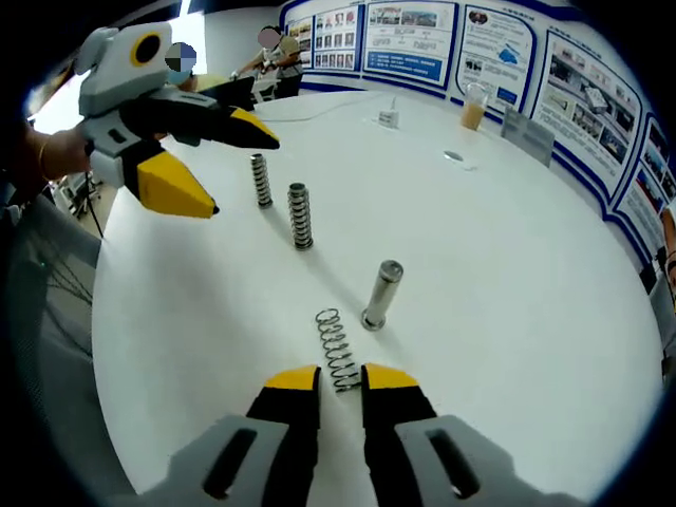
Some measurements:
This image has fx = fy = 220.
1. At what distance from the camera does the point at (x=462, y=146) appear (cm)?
40.6 centimetres
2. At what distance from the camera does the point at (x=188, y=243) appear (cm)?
18.2 centimetres
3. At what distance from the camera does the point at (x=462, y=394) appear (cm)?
11.2 centimetres
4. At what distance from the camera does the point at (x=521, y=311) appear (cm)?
15.1 centimetres
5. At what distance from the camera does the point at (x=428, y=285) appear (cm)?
16.6 centimetres
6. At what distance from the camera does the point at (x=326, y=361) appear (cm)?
12.7 centimetres
